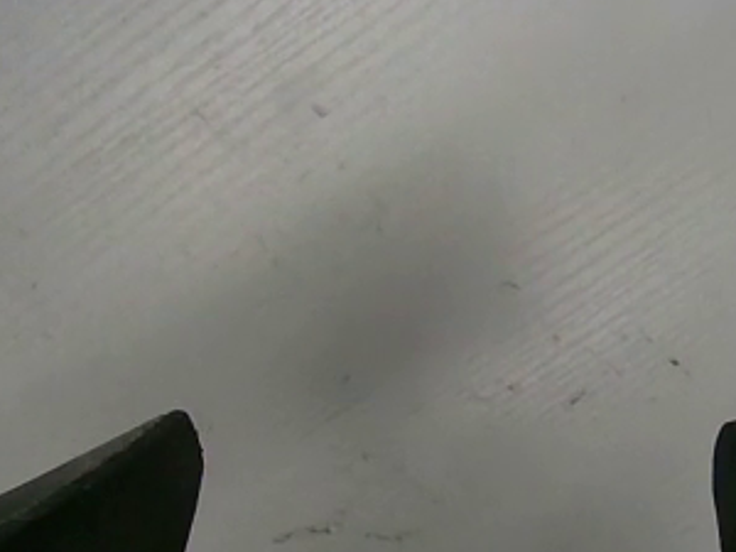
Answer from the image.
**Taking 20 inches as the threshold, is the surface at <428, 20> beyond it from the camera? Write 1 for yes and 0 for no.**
0

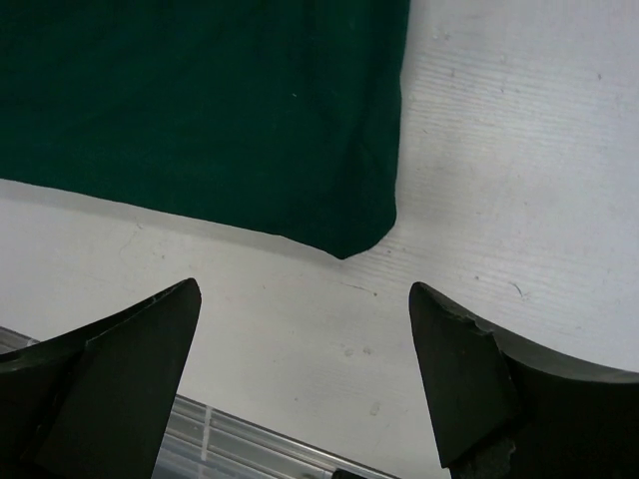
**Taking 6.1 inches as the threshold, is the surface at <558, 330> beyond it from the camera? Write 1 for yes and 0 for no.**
1

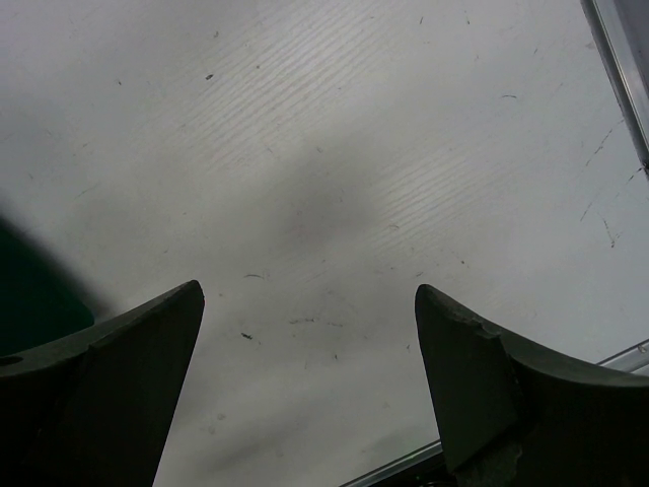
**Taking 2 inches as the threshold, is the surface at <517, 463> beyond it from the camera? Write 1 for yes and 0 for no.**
1

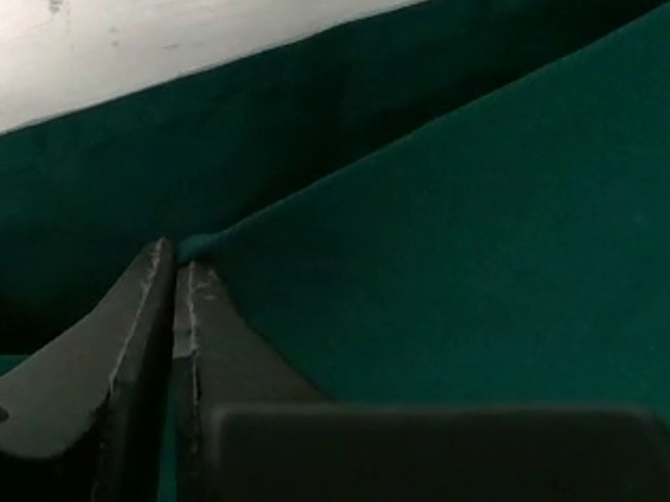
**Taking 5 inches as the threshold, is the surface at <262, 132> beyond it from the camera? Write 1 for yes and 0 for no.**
1

